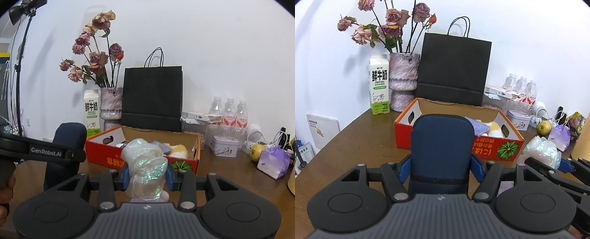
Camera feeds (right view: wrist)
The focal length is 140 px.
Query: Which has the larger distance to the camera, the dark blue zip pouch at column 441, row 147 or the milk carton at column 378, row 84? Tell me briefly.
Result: The milk carton is farther.
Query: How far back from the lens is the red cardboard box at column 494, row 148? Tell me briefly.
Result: The depth is 0.31 m.
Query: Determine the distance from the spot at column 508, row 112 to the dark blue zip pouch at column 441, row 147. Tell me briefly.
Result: Just about 0.51 m.
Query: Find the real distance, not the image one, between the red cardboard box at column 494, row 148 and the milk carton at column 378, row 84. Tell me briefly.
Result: About 0.43 m.
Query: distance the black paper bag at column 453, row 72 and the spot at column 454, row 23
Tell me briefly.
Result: About 0.25 m.
